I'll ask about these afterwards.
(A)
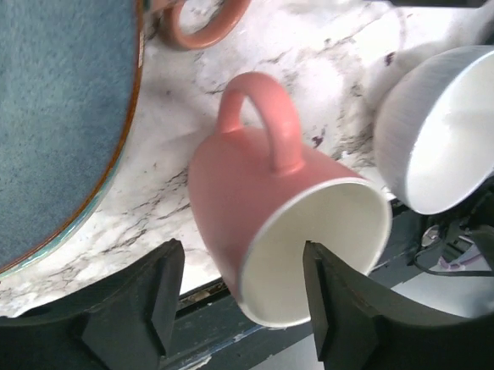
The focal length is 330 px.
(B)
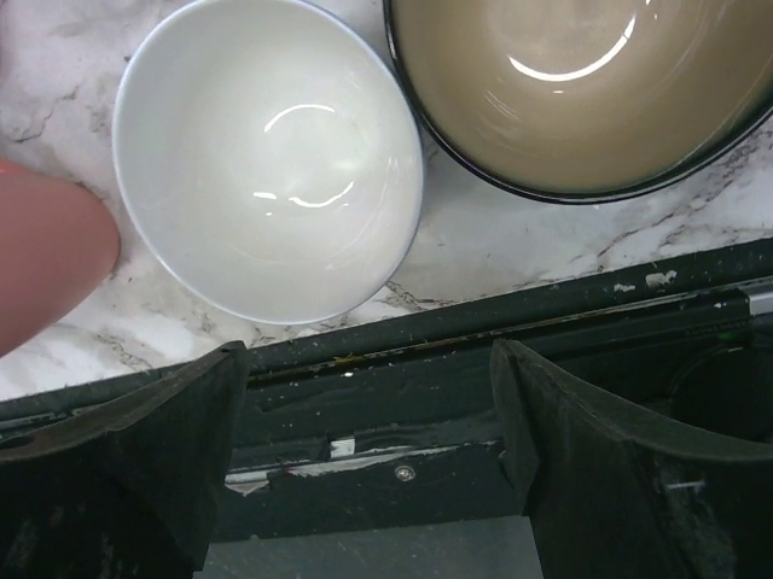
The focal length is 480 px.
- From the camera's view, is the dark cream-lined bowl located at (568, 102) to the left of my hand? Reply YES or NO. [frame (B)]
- NO
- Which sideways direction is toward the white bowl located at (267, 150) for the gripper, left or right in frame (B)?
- Left
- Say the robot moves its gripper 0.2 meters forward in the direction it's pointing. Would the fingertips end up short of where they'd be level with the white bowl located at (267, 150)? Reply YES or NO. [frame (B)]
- NO
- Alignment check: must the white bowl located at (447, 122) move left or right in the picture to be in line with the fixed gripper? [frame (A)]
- Left
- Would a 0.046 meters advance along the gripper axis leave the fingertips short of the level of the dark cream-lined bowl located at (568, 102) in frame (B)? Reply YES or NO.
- YES
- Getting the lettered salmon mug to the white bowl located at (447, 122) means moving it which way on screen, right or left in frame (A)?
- Right
